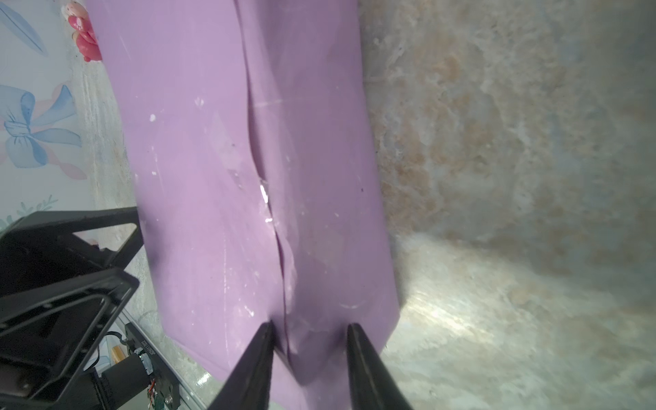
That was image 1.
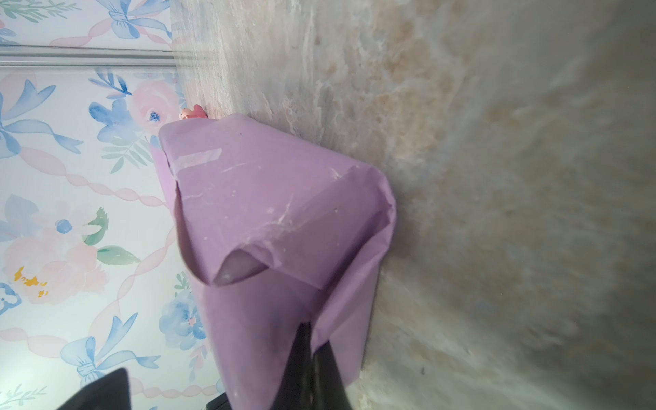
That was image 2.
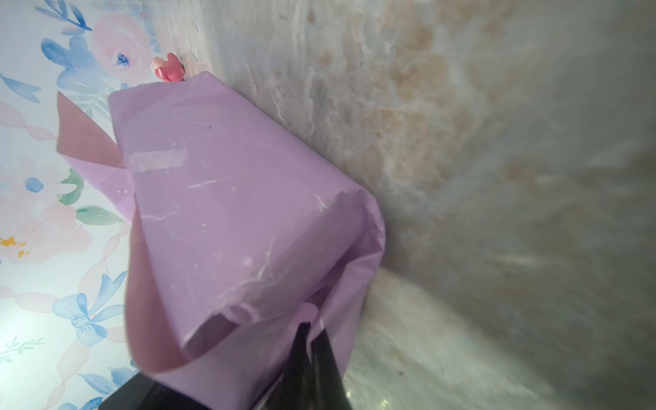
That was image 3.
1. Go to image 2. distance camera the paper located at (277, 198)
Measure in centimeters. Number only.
7.9
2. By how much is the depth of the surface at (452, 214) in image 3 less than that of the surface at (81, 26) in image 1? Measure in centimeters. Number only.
20.2
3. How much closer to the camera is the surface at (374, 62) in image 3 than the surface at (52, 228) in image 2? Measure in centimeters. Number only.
45.3
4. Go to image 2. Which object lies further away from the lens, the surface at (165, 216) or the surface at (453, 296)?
surface at (165, 216)
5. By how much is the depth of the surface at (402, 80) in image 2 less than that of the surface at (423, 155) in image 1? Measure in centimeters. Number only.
3.5
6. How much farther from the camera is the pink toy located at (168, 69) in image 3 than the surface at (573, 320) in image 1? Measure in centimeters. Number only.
24.7
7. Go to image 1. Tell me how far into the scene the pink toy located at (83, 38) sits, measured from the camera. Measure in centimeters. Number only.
28.7
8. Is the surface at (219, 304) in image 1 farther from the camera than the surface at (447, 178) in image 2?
yes
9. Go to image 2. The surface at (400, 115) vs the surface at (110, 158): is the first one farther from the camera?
no
